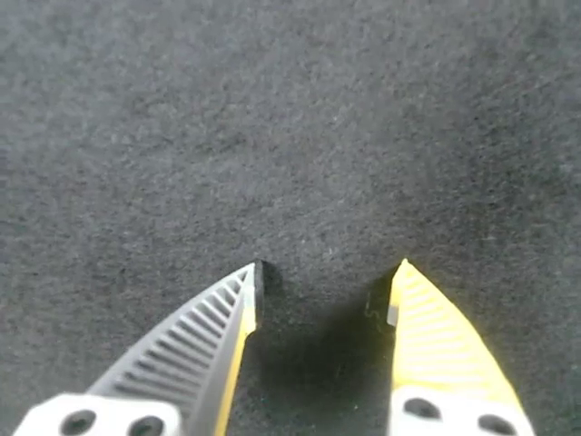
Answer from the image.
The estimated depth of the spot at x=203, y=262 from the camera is 116 mm.
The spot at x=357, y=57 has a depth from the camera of 97 mm.
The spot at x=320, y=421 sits 136 mm from the camera.
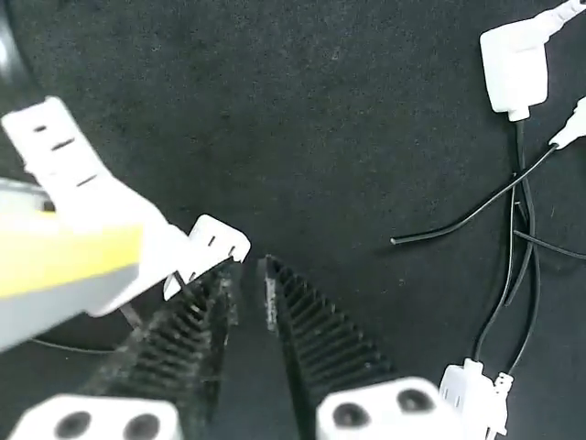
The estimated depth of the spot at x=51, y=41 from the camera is 211 mm.
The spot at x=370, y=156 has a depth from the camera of 252 mm.
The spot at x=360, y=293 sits 261 mm from the camera.
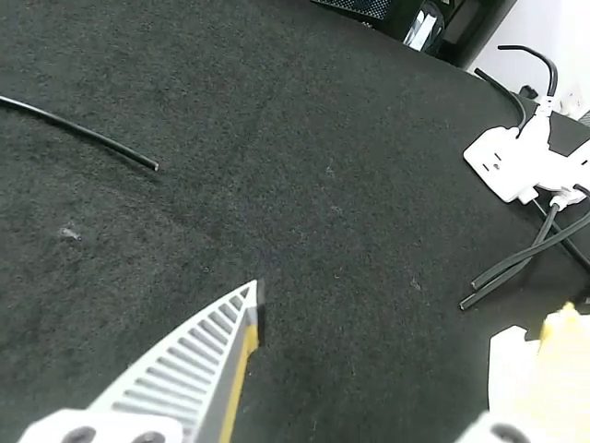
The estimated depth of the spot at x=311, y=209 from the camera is 245 mm.
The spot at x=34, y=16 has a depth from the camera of 276 mm.
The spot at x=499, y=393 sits 204 mm from the camera.
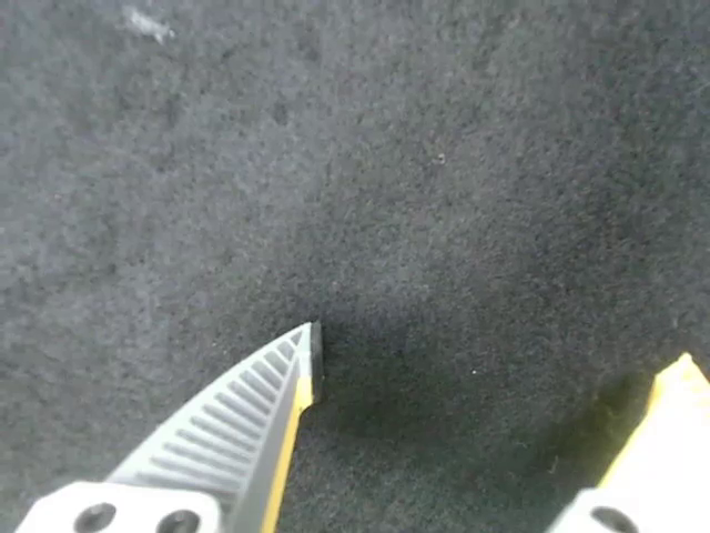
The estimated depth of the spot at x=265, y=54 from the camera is 100 mm.
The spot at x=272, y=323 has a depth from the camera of 110 mm.
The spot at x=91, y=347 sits 109 mm from the camera.
